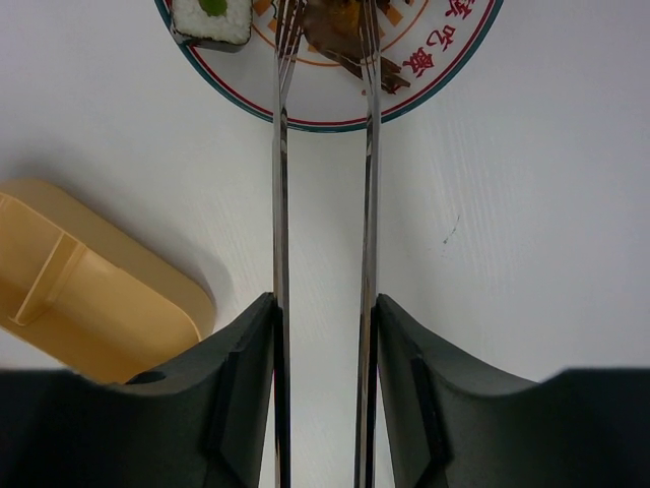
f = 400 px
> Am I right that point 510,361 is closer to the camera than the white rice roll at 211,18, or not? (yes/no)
no
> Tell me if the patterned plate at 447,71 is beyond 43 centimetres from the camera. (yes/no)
no
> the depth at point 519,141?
26.1 centimetres
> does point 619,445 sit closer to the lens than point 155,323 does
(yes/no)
yes
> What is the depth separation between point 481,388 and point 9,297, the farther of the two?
23.5 centimetres
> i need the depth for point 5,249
30.1 centimetres
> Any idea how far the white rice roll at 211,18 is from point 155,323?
23.0 centimetres
